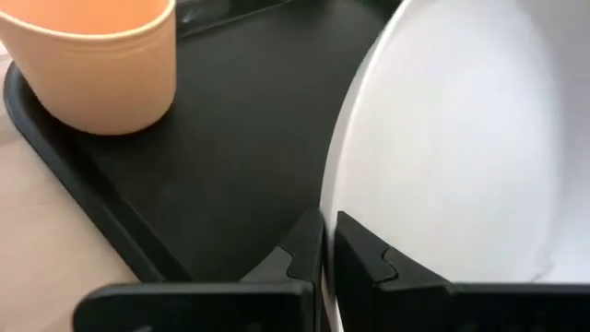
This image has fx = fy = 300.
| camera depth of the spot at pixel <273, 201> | 23.2 cm |
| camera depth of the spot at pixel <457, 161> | 14.3 cm |
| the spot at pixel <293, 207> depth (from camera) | 23.6 cm |
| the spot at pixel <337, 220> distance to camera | 9.2 cm |
